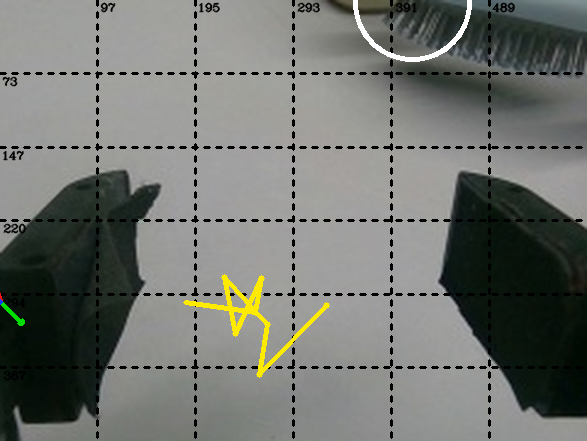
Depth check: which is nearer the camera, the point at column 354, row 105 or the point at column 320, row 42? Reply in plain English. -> The point at column 354, row 105.
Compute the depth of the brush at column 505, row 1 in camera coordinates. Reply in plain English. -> About 10.2 inches from the camera.
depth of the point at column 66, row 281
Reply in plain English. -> It's about 3.0 inches away.
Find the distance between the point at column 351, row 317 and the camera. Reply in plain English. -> The depth is 6.8 inches.
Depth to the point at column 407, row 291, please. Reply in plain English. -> Somewhere near 7.4 inches.
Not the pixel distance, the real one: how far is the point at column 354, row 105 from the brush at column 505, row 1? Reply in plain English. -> Just about 3.3 inches.
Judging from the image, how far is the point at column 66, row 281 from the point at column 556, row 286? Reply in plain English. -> ~2.9 inches
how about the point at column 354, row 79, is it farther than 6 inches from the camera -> yes
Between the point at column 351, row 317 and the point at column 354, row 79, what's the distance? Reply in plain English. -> The distance is about 6.3 inches.
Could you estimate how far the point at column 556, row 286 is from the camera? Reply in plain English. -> It's roughly 3.2 inches from the lens.
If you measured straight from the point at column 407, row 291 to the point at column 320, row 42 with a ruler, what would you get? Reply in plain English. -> Straight line: 7.2 inches.
